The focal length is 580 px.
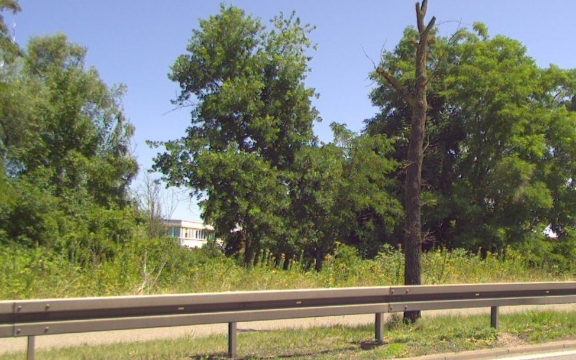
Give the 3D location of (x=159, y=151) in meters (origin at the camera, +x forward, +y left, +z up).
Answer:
(19.71, 4.25, 0.89)

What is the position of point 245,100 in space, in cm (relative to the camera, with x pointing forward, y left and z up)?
(2079, 145, 264)

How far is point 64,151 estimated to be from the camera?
2195 centimetres

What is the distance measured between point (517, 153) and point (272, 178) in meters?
11.3

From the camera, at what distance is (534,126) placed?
2500cm

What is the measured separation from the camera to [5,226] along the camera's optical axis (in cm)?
2032

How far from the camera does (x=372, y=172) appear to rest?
24.2m

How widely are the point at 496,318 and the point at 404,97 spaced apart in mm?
3634

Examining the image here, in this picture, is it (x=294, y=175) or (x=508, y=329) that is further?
(x=294, y=175)

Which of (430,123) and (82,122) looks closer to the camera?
(82,122)

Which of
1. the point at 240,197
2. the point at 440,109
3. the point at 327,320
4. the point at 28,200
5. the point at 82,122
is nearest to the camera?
the point at 327,320

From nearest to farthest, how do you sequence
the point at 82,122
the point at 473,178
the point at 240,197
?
the point at 240,197 → the point at 82,122 → the point at 473,178

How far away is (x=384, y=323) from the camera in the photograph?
8304mm

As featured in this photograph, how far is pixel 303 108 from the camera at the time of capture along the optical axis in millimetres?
22156

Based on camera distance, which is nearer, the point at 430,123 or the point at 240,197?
the point at 240,197

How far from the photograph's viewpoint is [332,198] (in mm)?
22908

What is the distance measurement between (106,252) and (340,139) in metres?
12.6

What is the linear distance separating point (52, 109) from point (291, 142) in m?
9.37

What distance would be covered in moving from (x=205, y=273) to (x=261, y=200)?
19.2 ft

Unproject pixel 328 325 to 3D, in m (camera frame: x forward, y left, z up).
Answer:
(7.99, -0.57, -1.95)

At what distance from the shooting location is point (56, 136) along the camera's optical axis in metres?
22.6

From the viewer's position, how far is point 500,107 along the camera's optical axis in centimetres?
2273

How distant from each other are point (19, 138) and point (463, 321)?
68.7ft
